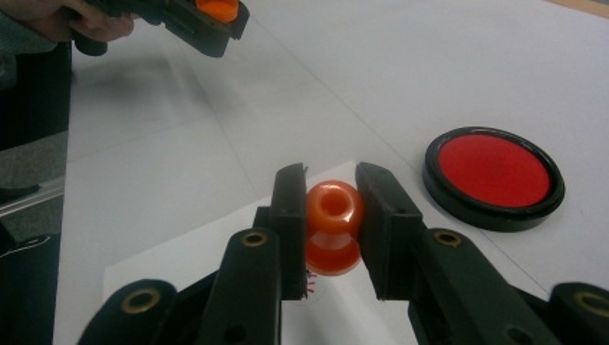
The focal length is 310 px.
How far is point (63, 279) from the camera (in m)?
0.155
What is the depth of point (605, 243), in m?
0.150
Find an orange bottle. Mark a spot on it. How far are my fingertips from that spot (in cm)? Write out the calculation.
Where the fingertips would meet: at (328, 190), depth ≈ 11.2 cm
Orange bottle: at (335, 204), depth ≈ 8.4 cm
Forward = object depth − fingertip depth = 8.4 − 11.2 = -2.8 cm
Right of the fingertips ≈ 0.0 cm
Down from the fingertips ≈ 0.2 cm
Straight-line distance = √(forward² + right² + down²) = √((-2.8)² + 0.0² + 0.2²) = 2.8 cm
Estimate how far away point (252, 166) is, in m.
0.202
